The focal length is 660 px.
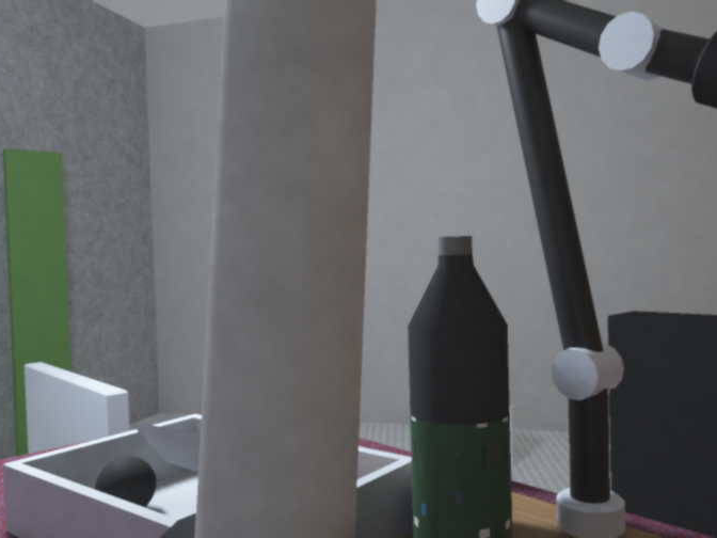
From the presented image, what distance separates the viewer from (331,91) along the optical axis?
1.022 feet

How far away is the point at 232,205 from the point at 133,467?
0.557 metres

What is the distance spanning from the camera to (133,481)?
2.476 feet

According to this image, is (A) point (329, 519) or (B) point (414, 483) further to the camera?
(B) point (414, 483)

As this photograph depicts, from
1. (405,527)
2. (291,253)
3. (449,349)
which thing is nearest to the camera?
(291,253)

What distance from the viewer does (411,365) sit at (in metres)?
0.577

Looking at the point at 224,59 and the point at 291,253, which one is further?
the point at 224,59

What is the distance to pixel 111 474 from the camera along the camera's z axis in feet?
2.477

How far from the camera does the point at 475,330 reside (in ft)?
1.784

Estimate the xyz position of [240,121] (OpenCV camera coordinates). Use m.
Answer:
(-0.055, -0.069, 0.312)

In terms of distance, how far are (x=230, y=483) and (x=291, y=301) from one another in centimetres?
8.5

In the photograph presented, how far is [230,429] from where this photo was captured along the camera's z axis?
301 millimetres

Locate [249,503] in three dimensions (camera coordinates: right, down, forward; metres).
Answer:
(-0.048, 0.103, 0.295)

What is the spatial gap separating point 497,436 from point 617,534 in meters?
0.223

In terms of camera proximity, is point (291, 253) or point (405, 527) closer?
point (291, 253)

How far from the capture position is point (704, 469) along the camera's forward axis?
5.717 feet

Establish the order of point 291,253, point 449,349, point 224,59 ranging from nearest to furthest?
1. point 291,253
2. point 224,59
3. point 449,349

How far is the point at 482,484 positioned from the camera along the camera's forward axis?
1.798 ft

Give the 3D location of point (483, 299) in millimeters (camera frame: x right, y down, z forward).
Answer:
(107, 26, 562)

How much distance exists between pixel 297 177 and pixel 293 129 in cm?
2.2

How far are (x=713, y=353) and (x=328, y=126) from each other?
1.717m

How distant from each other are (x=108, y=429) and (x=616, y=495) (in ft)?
3.742

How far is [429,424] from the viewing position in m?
0.557
